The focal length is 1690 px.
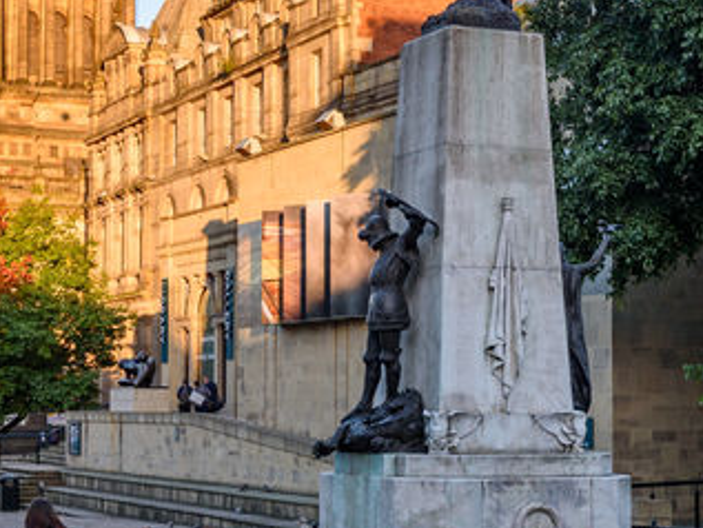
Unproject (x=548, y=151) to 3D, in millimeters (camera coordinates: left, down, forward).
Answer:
(-1901, -1079, 16244)

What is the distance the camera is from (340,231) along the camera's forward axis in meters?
40.7

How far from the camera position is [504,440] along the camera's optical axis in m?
15.7

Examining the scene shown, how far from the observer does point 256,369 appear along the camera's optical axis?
4658 cm

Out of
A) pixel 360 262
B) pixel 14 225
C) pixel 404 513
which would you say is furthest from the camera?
pixel 14 225

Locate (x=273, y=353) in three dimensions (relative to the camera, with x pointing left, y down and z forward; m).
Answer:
(2.06, 2.38, 45.36)

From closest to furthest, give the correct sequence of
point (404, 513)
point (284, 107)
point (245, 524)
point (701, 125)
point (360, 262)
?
point (404, 513) → point (701, 125) → point (245, 524) → point (360, 262) → point (284, 107)

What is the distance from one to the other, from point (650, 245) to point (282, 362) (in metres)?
20.6

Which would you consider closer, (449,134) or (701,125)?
(449,134)

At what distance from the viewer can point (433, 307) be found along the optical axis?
51.6 feet

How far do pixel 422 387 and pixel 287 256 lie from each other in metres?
27.3

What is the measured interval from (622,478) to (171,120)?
144 feet

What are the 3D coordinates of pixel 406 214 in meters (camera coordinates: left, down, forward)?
(-0.52, -0.47, 15.81)

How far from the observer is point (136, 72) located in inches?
2515

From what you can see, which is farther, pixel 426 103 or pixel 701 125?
pixel 701 125

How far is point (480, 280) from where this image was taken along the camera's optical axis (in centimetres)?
1582

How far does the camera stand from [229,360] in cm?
5187

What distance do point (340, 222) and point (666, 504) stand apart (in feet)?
46.5

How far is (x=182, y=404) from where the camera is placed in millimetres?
45729

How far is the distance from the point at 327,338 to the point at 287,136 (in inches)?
286

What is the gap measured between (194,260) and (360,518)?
129 ft

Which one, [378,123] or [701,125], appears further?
[378,123]

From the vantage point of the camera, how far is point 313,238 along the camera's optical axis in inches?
1651
